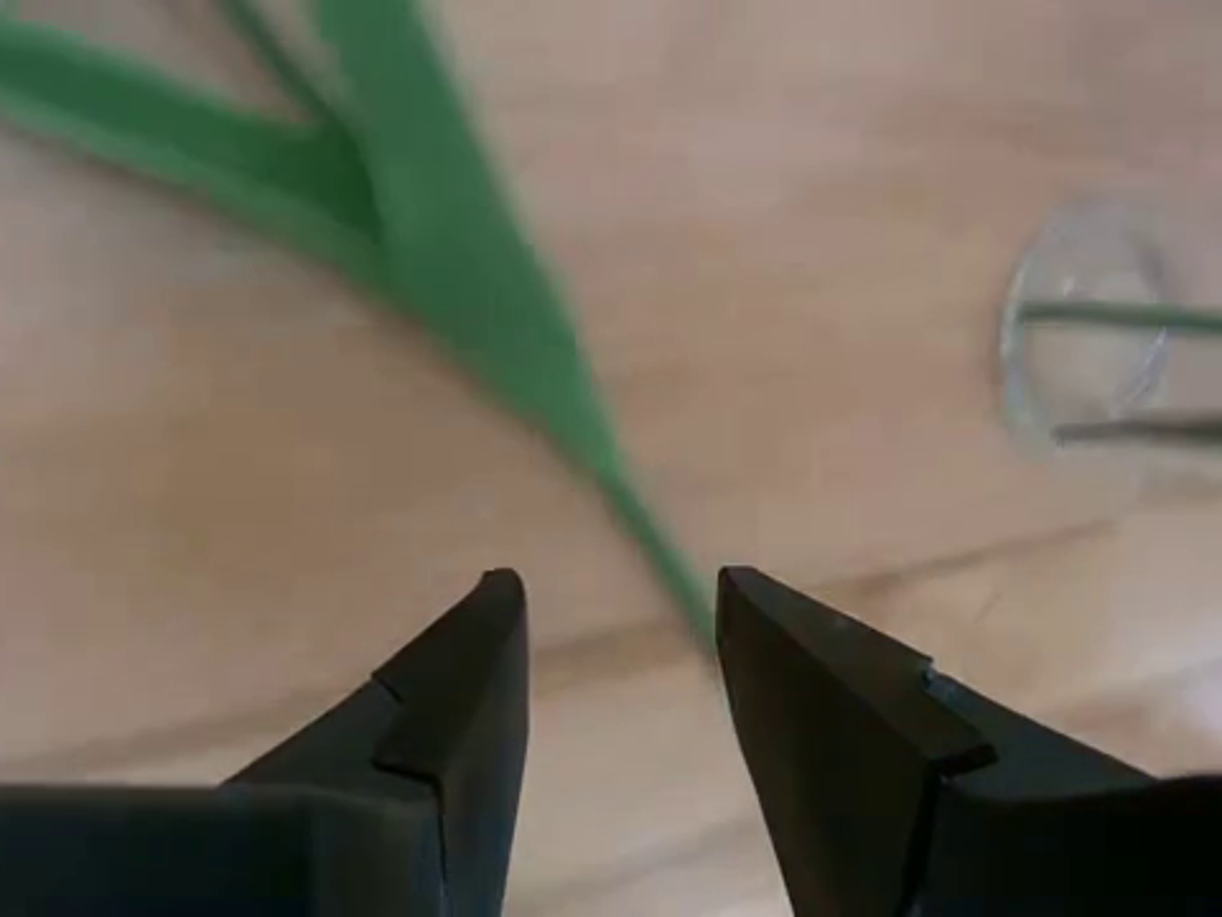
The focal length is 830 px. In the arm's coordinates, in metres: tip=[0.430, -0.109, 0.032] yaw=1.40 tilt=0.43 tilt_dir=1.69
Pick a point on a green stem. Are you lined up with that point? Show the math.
Green stem: at (586, 447)
Going straight down, the gripper lands at: (509, 530)
Gap right in the picture: about 0.015 m
Gap up in the picture: about 0.014 m
Picture right, in the arm's axes = (cos(yaw), sin(yaw)) = (cos(1.40), sin(1.40)) = (0.170, 0.985)
Picture up, in the arm's axes = (-sin(yaw), cos(yaw)) = (-0.985, 0.170)
Move = gap right * picture right + gap up * picture up = 0.015 * (0.170, 0.985) + 0.014 * (-0.985, 0.170) = (-0.011, 0.017) m
New position = tip + move = (0.430, -0.109) + (-0.011, 0.017) = (0.419, -0.092) m
Length of the move = sqrt((-0.011)^2 + 0.017^2) = 0.02025 m
Lined up (within 0.02 m)? 0.02025 >= 0.02, so no
